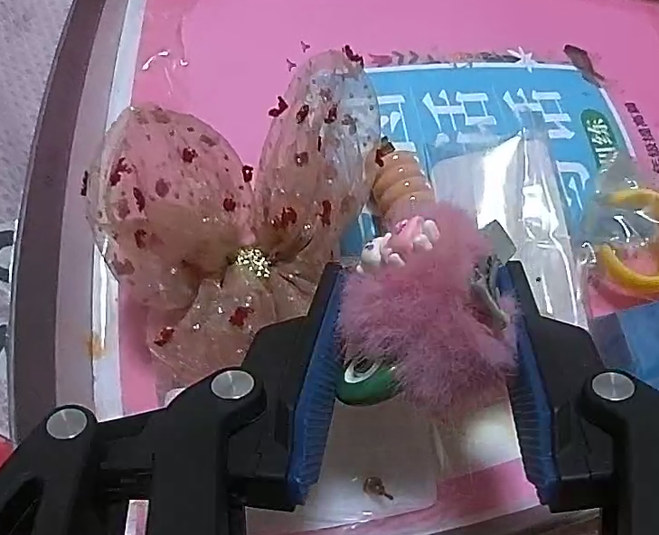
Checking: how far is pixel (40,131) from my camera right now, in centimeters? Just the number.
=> 13.6
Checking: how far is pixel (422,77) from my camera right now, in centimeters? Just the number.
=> 19.8
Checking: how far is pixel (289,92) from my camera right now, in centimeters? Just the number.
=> 15.0
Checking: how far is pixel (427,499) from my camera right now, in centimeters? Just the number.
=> 13.6
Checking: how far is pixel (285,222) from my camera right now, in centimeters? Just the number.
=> 14.3
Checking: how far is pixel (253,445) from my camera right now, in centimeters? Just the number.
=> 7.8
